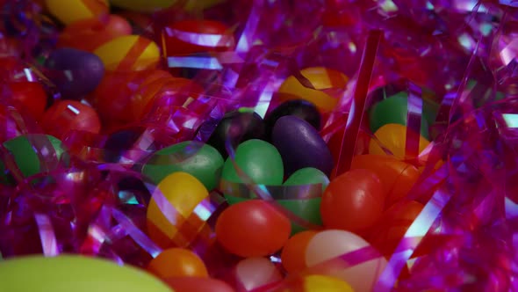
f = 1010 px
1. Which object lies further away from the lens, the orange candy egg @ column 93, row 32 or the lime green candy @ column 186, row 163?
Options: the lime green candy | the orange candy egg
the orange candy egg
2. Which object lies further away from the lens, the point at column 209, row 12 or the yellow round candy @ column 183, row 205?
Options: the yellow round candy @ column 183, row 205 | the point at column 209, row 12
the point at column 209, row 12
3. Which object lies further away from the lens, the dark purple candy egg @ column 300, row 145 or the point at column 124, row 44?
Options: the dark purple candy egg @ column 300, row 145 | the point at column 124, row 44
the point at column 124, row 44
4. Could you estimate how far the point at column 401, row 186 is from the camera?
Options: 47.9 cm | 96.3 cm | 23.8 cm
23.8 cm
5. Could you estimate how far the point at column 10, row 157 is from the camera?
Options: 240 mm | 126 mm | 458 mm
240 mm
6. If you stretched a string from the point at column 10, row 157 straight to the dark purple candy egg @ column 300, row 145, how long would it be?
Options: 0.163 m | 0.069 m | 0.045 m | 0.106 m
0.069 m
